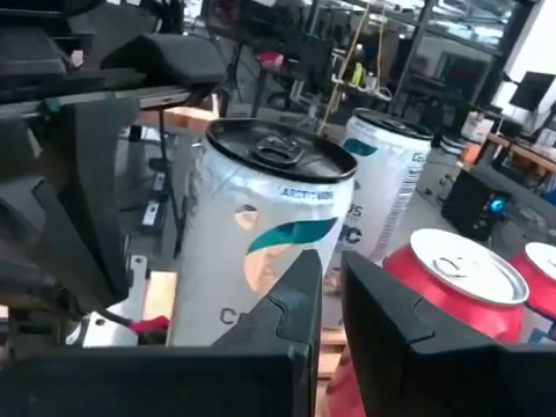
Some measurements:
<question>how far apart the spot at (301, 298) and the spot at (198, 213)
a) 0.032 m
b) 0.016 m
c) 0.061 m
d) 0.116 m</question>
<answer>c</answer>
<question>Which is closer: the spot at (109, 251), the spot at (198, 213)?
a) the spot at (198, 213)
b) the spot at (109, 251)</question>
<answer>a</answer>
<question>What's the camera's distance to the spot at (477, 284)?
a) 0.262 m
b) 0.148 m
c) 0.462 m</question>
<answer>b</answer>
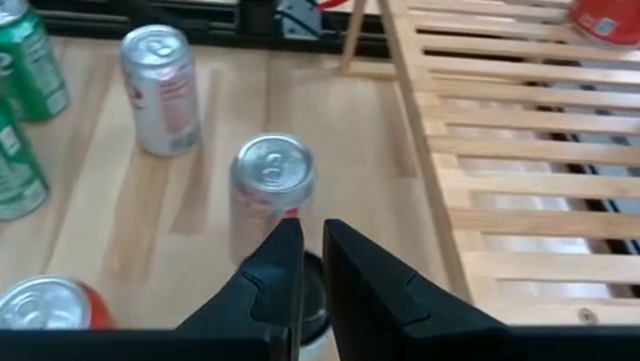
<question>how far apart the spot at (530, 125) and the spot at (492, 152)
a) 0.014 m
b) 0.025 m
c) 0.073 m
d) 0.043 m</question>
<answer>d</answer>
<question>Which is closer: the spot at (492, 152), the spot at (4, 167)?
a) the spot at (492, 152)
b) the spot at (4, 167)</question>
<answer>a</answer>
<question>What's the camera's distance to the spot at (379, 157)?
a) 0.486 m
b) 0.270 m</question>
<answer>a</answer>
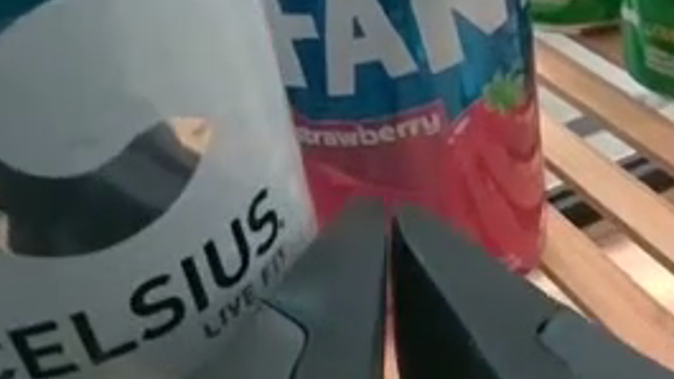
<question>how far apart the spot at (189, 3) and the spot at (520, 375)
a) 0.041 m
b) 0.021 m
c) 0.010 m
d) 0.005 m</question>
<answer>a</answer>
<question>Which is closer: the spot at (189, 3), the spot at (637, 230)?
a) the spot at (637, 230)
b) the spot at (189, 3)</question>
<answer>b</answer>
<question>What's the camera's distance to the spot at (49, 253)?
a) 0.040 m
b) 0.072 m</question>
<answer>b</answer>
